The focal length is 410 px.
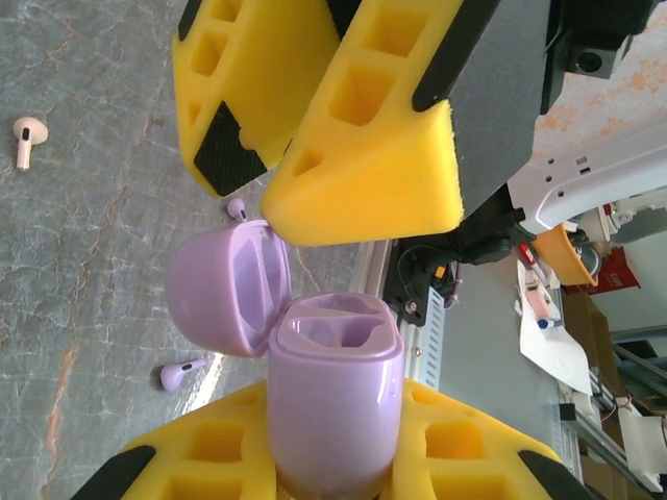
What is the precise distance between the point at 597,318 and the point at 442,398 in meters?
3.456

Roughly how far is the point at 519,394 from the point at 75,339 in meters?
0.616

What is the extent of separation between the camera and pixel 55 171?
25.1 cm

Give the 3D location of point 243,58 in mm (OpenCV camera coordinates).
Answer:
(-19, -43, 91)

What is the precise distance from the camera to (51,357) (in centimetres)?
22.2

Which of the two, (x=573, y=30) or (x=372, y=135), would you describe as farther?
(x=573, y=30)

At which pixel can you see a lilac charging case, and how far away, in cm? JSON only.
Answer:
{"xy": [334, 386], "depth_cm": 5.2}

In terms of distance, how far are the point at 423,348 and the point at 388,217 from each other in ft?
1.405

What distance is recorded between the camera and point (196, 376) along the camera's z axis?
0.911 ft

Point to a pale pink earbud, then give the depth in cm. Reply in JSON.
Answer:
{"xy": [26, 136], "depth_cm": 23.3}

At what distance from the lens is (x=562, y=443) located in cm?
69.2

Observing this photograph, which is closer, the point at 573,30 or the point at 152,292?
the point at 573,30

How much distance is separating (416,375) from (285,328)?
423 mm

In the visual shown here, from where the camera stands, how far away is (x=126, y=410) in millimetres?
241

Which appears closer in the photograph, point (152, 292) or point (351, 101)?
point (351, 101)

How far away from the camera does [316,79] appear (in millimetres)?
111

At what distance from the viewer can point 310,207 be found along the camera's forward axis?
77 mm

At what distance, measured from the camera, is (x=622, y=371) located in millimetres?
2996

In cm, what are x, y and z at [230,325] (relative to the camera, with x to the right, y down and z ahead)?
(-1.5, 1.1, 6.3)
